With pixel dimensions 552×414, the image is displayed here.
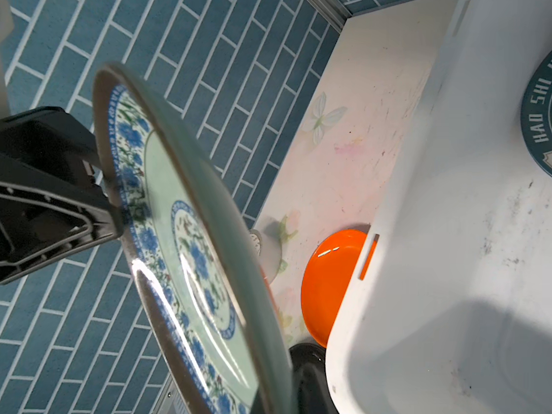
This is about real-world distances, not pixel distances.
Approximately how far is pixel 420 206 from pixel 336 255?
0.221 metres

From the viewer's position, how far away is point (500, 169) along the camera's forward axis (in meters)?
0.323

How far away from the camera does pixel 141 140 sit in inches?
4.92

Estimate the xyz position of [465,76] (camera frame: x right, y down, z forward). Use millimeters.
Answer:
(160, -103, 270)

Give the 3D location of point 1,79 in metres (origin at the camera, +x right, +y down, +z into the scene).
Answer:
(-0.137, -0.060, 0.167)

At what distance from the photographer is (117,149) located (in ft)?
0.471

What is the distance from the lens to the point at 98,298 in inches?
25.15

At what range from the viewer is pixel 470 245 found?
0.317 metres

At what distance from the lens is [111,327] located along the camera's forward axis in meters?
0.667

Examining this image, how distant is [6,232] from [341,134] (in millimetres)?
506

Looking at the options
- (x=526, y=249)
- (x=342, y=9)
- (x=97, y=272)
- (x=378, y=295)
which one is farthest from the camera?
(x=342, y=9)

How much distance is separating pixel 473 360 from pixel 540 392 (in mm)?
53

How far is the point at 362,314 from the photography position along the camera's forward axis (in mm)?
258

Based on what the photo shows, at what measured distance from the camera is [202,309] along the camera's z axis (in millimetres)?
150

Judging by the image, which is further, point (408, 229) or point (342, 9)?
point (342, 9)

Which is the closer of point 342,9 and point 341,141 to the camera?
point 341,141

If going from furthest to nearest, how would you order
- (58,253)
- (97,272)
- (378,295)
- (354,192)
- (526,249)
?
(97,272) > (354,192) > (526,249) > (378,295) > (58,253)

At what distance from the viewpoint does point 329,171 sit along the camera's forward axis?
569 mm

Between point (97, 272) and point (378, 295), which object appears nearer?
point (378, 295)

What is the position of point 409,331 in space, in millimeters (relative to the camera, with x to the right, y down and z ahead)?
(117, 101, 288)

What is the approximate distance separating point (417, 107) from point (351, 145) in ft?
0.885

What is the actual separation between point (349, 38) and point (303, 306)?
19.56 inches

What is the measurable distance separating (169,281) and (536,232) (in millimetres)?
328
